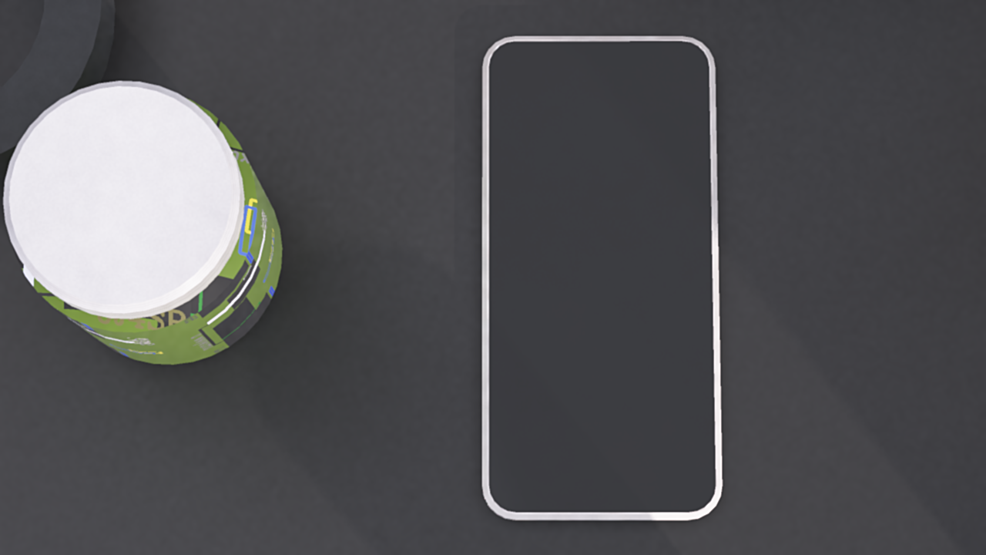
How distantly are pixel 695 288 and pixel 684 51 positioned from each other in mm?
75

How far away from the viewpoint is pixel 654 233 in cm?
68.9

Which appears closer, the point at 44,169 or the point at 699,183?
the point at 44,169

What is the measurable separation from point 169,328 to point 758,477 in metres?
0.190

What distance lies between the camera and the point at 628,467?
0.678m

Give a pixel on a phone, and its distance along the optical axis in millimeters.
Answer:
(600, 279), 687 millimeters

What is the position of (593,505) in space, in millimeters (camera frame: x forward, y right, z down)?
(676, 31, 69)

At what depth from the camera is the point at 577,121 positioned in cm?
69.5

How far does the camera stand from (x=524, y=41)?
2.293ft

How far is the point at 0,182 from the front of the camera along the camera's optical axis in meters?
0.700

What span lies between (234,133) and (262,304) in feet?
0.197

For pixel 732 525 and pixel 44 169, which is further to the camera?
pixel 732 525

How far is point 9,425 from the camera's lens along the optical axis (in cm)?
68.8

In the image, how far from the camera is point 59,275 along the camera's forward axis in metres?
0.595

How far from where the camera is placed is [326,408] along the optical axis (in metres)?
0.689

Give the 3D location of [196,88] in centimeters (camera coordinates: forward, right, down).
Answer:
(70.5, -9.4, -6.0)

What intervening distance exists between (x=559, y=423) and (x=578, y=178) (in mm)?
77
